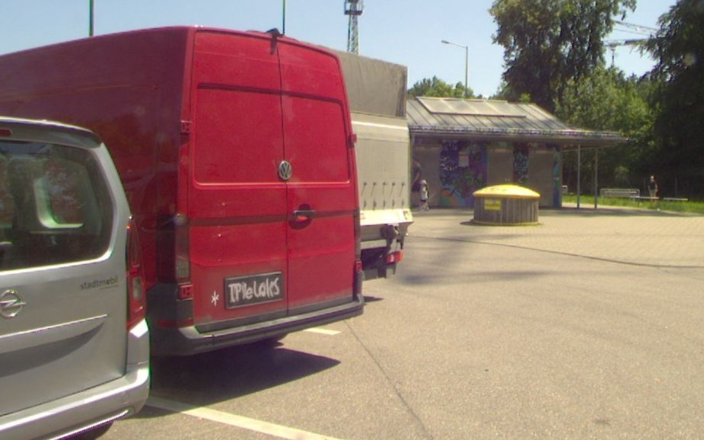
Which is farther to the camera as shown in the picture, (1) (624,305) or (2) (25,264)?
(1) (624,305)

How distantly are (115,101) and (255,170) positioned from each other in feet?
3.62

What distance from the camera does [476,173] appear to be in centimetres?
2938

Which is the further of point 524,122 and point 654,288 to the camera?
point 524,122

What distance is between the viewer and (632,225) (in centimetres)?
2104

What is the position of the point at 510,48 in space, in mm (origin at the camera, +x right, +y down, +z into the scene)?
(14500, -15105, 66712)

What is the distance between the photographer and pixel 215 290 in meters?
5.14

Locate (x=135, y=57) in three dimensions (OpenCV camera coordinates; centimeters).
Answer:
(-152, -110, 532)

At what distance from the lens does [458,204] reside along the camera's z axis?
29368 mm

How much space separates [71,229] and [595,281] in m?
8.49

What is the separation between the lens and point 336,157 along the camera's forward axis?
19.8ft

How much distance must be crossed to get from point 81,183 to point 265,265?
1.70 meters

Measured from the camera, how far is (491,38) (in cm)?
6747

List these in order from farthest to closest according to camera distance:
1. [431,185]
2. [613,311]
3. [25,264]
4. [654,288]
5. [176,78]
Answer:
1. [431,185]
2. [654,288]
3. [613,311]
4. [176,78]
5. [25,264]

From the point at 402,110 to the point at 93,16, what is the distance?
2158cm

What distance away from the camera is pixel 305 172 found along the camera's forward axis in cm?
575

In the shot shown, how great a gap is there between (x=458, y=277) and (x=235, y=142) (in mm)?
6904

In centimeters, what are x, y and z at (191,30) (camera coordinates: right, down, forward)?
(-107, -122, 504)

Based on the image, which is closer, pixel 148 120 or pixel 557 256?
pixel 148 120

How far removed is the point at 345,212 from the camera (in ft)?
20.0

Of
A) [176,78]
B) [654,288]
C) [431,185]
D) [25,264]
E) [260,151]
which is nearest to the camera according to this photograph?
[25,264]

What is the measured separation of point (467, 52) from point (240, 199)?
2328 inches

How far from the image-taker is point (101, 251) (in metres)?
3.96
